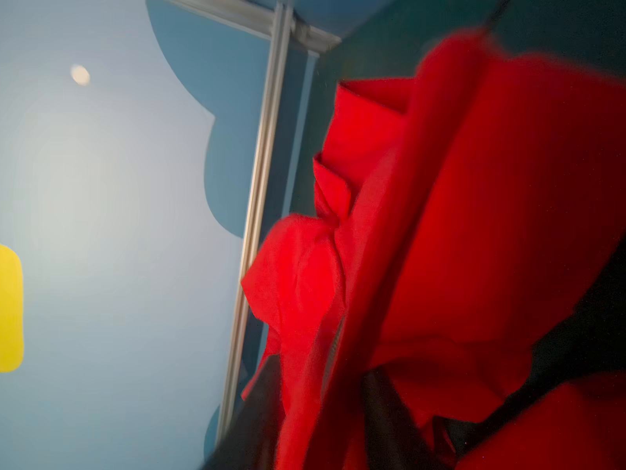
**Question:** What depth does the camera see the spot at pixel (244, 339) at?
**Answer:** approx. 67.6 centimeters

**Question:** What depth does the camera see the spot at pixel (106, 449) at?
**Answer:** approx. 67.9 centimeters

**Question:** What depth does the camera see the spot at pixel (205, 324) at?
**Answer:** approx. 65.5 centimeters

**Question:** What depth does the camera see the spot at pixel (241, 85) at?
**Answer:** approx. 50.9 centimeters

